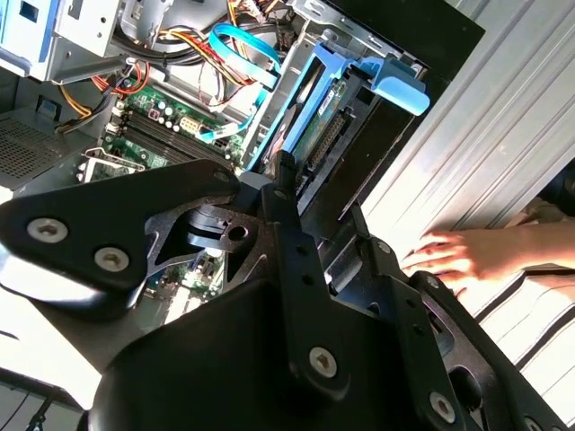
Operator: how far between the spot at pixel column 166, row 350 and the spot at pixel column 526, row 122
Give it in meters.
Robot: approx. 0.494 meters
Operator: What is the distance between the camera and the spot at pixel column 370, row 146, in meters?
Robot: approx. 0.145 meters
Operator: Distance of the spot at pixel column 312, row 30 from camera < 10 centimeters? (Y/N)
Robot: N
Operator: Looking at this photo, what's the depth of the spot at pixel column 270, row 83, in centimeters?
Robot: approx. 23.7 centimeters
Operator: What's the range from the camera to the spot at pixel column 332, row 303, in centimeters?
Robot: approx. 8.1 centimeters
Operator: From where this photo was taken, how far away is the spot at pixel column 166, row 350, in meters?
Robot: approx. 0.061 meters
